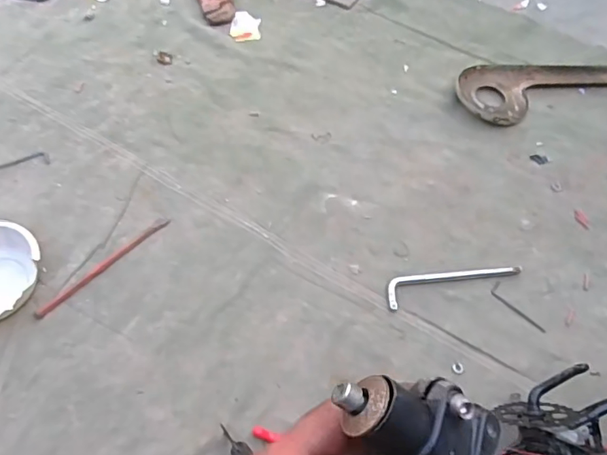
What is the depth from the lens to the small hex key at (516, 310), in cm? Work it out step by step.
Edge pixels: (496, 281), (543, 333)
True size parallel to the image plane ≈ 12.4 cm
Apparent size = √((543 − 496)² + (333 − 281)²) = 70 px
Focal length ≈ 490 px
Depth = focal length × true size ÷ apparent size = 490 × 12.4 ÷ 70 = 86.8 cm
